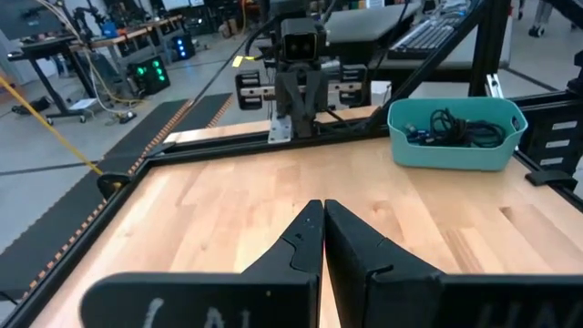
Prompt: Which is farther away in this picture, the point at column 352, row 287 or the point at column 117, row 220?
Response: The point at column 117, row 220.

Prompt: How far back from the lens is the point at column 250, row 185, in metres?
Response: 0.554 m.

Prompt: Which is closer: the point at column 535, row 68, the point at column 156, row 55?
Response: The point at column 535, row 68.

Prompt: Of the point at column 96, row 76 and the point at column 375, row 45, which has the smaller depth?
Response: The point at column 375, row 45.

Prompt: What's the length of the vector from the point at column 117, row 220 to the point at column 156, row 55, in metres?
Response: 4.843 m.

